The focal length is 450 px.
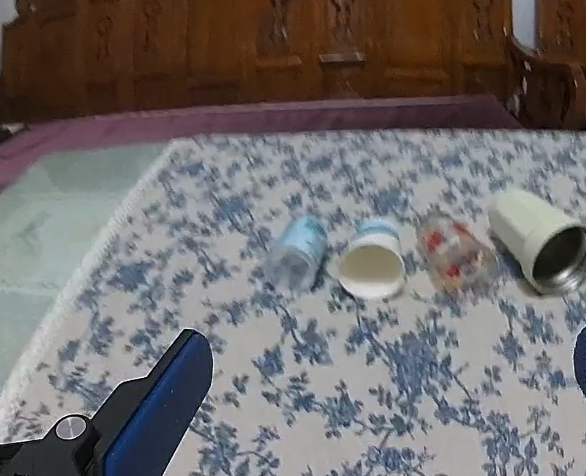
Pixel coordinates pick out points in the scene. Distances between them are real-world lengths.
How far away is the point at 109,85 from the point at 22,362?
1433 millimetres

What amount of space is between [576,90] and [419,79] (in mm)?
651

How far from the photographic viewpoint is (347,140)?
2.859 feet

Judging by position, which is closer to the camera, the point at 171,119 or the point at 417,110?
the point at 417,110

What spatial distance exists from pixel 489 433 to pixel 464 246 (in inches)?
7.84

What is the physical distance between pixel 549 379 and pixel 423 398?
0.121 meters

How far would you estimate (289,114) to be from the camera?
1.371 m

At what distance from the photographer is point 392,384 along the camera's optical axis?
1.254 ft

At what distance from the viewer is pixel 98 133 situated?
142.1 centimetres

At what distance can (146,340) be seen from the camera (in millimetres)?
460

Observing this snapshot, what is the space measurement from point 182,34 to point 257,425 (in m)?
1.485

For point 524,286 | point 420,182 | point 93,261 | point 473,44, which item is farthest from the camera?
point 473,44

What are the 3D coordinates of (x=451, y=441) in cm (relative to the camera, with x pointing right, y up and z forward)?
(12.0, -16.9, 32.2)

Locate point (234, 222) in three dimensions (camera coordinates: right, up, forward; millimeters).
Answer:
(-85, 21, 644)

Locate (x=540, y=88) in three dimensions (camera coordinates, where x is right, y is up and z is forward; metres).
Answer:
(0.682, 0.422, 1.073)

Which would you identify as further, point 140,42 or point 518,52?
point 140,42

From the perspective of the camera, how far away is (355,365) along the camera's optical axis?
0.407 m

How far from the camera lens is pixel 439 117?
49.61 inches

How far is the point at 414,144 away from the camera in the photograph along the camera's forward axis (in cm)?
82.5

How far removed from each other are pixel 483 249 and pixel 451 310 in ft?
0.243

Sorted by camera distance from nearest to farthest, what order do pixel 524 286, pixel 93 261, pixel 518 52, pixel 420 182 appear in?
1. pixel 524 286
2. pixel 93 261
3. pixel 420 182
4. pixel 518 52

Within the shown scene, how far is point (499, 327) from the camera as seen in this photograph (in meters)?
0.418

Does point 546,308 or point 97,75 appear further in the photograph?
point 97,75
